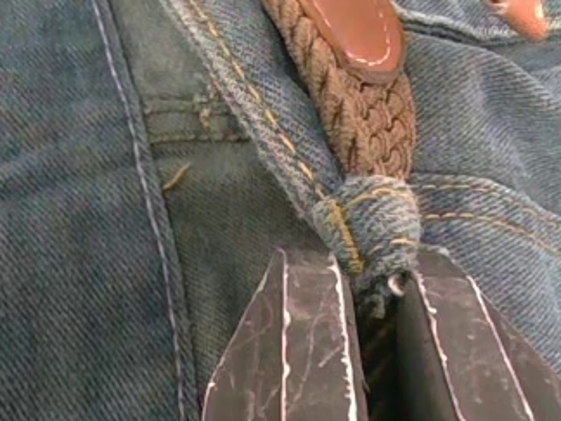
### Say whether the spot at pixel (187, 284) is located less than 200mm from the camera that shot this. True or false?
True.

### Along the viewing direction, how far away is the spot at pixel (490, 272)? Roughly is fine.
121mm.

### Give me the depth of the spot at pixel (104, 248). Roughly is fine.
126mm.

### Is the spot at pixel (525, 418) located more distant from the camera compared to the spot at pixel (16, 317)? True or false?
False.

### If you measured from the camera, how much farther would the spot at pixel (518, 175) be than the spot at pixel (118, 409)? Roughly is fine.
33mm.

### For the log: distance between the spot at pixel (490, 272) and the spot at pixel (525, 418)? Roughly is fine.
61mm.

